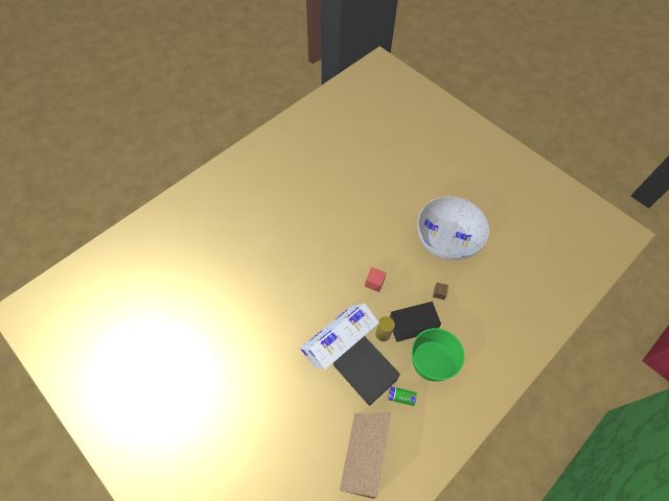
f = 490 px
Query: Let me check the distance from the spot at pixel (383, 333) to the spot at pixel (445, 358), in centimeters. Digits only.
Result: 13.9
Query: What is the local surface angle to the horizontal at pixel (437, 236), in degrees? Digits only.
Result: 0
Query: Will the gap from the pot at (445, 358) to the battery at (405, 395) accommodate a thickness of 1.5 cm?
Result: Yes
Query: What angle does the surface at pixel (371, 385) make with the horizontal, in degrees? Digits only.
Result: 0
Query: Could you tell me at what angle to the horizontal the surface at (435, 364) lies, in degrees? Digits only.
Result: 0
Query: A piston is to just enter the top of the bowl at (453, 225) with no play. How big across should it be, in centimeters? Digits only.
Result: 14.9
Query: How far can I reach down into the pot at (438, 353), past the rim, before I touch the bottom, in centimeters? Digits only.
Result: 4.8
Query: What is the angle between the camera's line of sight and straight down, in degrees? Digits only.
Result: 29
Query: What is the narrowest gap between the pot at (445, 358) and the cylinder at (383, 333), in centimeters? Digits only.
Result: 4.5
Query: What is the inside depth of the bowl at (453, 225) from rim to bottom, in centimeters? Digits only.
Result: 5.1
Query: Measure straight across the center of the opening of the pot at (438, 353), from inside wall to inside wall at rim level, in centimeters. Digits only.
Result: 9.5
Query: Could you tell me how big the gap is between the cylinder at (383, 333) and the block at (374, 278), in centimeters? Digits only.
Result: 7.7
